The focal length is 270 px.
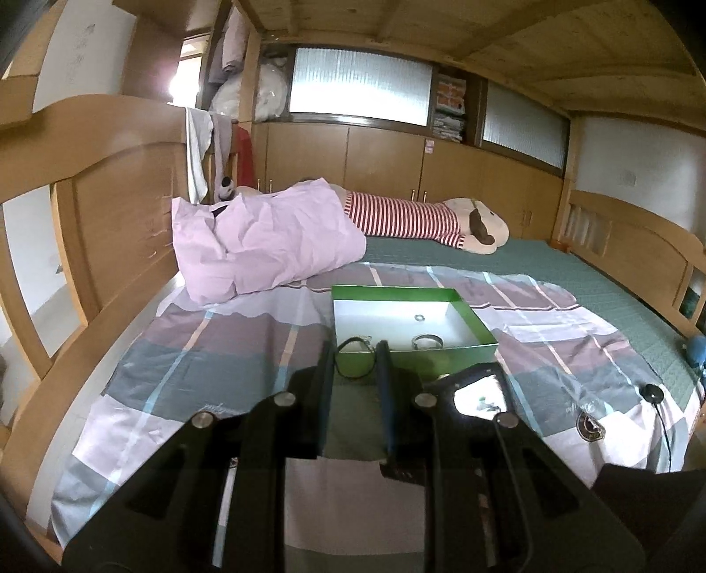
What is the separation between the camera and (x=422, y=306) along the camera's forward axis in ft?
1.93

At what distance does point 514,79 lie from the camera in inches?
38.02

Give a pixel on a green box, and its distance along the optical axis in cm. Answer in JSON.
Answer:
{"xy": [445, 352], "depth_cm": 38.8}

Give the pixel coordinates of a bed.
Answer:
(595,282)

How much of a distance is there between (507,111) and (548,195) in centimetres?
59.9

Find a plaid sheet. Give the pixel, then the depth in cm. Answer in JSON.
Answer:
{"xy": [212, 352], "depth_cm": 41.8}

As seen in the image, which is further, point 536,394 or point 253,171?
point 253,171

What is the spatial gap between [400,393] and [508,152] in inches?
65.88

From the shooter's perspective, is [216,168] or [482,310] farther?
[216,168]

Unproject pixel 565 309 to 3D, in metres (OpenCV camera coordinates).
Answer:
(0.677, 0.095, 0.668)

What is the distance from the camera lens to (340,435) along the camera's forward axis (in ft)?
1.03

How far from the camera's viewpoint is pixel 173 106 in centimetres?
42.6

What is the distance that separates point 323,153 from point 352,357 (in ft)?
3.54

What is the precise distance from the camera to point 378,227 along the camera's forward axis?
3.573 ft

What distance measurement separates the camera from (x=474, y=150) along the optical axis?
48.04 inches

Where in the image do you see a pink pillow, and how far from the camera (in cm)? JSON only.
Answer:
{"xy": [265, 237], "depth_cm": 63.8}

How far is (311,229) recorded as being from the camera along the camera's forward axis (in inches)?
28.13

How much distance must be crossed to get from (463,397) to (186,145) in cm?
78.4

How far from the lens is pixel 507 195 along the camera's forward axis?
1339 mm

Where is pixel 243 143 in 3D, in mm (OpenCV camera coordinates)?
(-469, -584, 987)

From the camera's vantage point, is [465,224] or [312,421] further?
[465,224]
